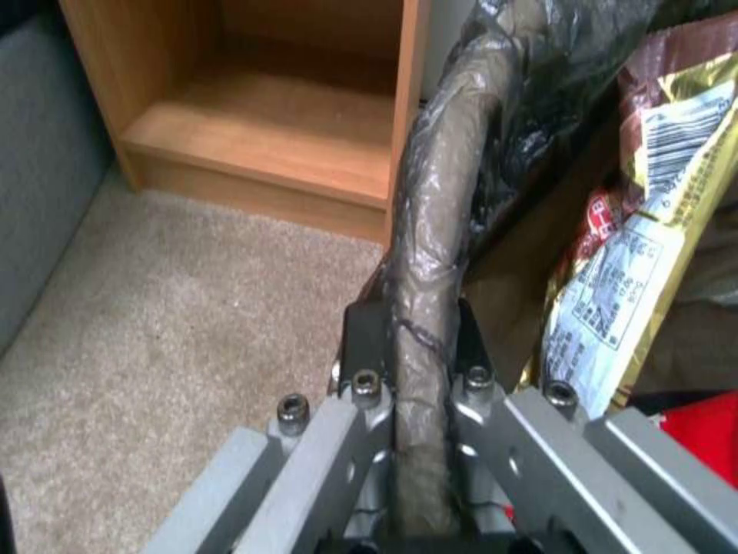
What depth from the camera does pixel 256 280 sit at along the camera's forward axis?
48.0 centimetres

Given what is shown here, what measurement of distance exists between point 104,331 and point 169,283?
0.260ft

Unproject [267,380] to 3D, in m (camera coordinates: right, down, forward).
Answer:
(-0.112, 0.082, 0.408)

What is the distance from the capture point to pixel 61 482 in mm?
345

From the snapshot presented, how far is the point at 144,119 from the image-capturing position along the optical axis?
535 millimetres

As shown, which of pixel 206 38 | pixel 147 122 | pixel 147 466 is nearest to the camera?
pixel 147 466

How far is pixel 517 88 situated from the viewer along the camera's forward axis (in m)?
0.120

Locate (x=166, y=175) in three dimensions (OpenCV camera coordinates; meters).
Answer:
(-0.297, -0.113, 0.544)

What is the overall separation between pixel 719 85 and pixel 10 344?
0.594 metres

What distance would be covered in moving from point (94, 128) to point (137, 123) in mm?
59

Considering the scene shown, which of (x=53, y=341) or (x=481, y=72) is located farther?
(x=53, y=341)

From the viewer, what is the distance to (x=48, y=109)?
0.439 meters

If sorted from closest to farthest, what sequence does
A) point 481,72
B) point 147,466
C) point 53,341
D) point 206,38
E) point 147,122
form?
point 481,72, point 147,466, point 53,341, point 147,122, point 206,38

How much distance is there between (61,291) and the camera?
1.494 feet

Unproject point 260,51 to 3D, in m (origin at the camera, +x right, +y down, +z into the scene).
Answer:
(-0.194, -0.303, 0.665)

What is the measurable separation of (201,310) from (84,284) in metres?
0.154

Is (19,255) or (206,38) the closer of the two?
(19,255)

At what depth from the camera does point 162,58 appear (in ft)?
1.846

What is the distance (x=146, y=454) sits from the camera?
0.361 meters

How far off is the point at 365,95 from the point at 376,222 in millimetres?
197

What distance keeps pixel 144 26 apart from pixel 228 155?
18.8cm

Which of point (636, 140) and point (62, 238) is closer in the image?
point (636, 140)

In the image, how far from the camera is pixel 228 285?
0.473 m
